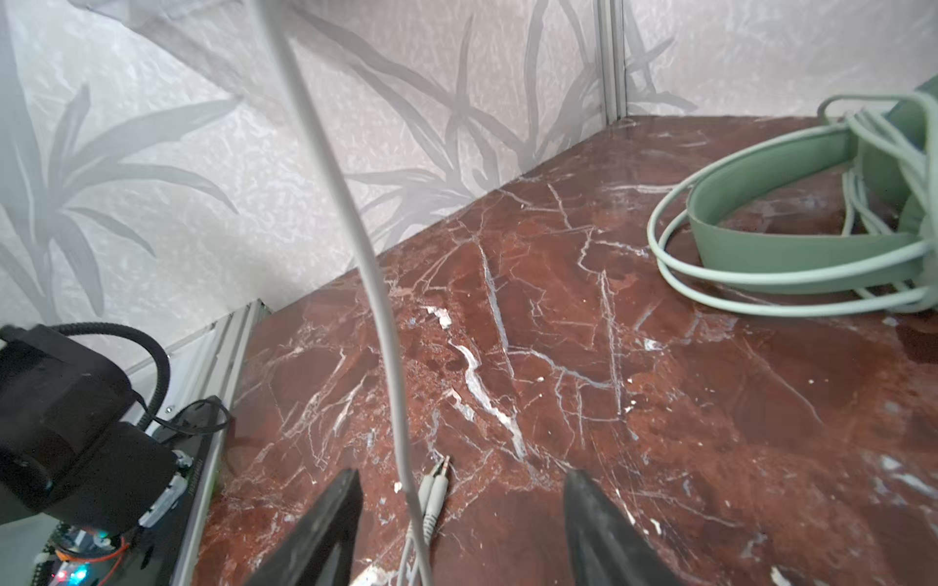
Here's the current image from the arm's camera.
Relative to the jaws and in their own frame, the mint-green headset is 26 cm to the right, 6 cm up and 21 cm forward.
